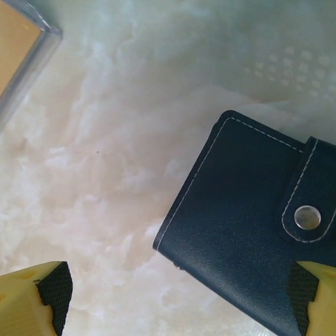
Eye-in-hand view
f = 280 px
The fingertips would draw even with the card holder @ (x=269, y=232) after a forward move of 24 millimeters.
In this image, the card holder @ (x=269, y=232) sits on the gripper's right.
